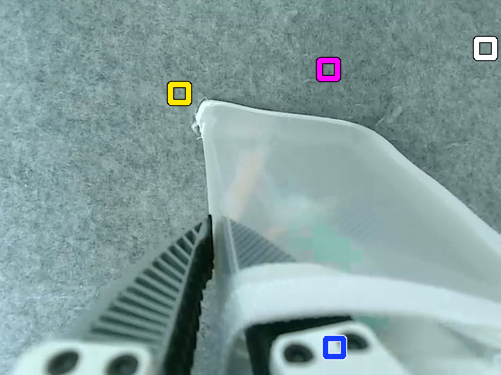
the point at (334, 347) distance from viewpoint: 0.07 m
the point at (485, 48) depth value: 0.29 m
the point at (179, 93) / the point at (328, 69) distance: 0.12 m
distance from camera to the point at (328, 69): 0.27 m
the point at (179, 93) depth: 0.26 m
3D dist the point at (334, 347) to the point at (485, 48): 0.32 m
